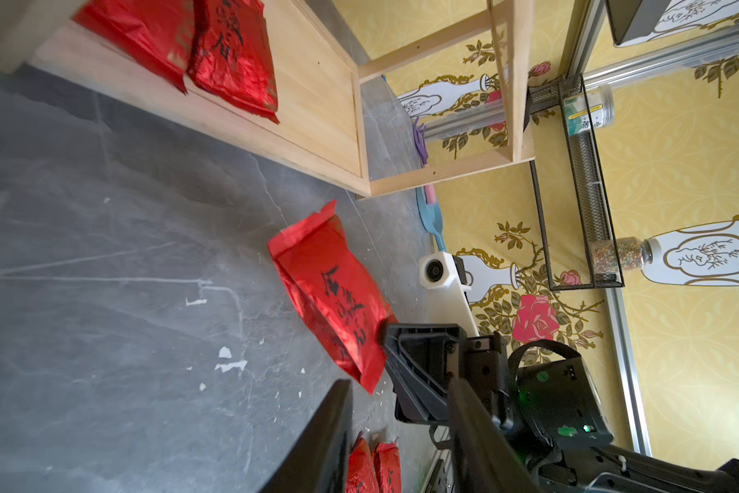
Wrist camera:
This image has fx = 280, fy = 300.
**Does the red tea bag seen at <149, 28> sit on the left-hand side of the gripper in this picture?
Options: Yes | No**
Yes

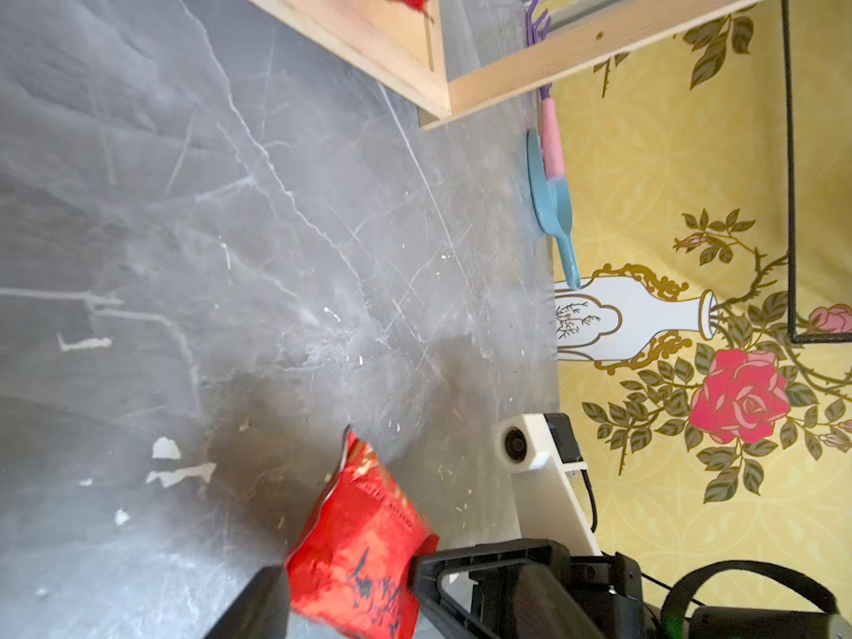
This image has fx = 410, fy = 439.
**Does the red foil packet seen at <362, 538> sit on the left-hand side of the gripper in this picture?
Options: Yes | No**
Yes

